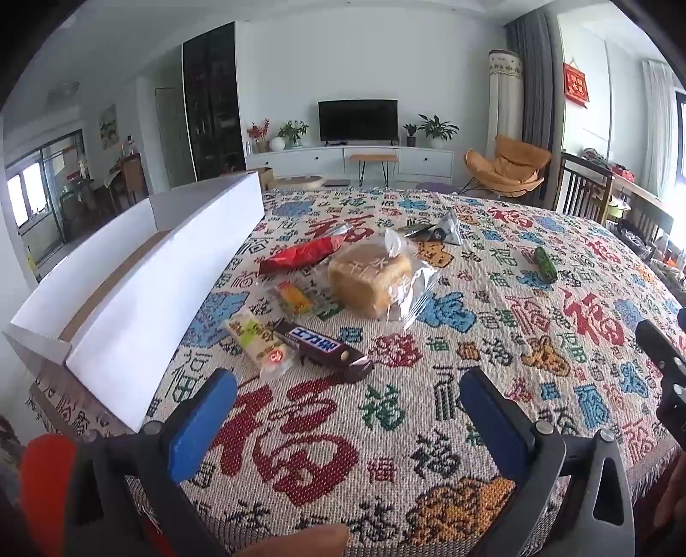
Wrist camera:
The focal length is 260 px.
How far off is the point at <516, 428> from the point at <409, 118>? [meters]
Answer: Straight line: 3.069 meters.
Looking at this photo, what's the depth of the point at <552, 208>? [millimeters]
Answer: 1847 millimeters, roughly.
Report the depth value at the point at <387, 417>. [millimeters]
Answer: It's roughly 185 millimeters from the lens.
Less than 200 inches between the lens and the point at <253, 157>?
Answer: Yes.
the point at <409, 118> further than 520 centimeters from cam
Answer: No.
